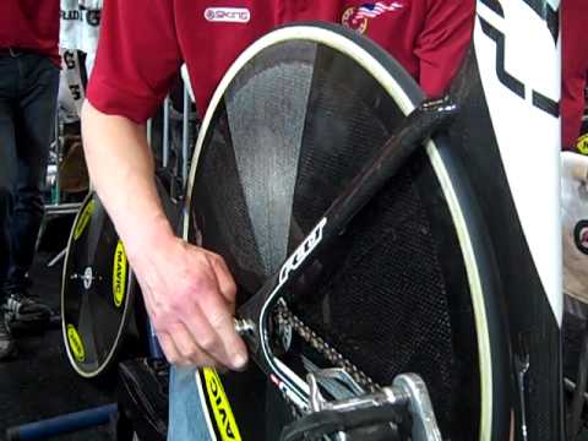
Lengthwise, the carbon disc wheel located at x=96, y=290 comes in at around sixty-five centimetres.
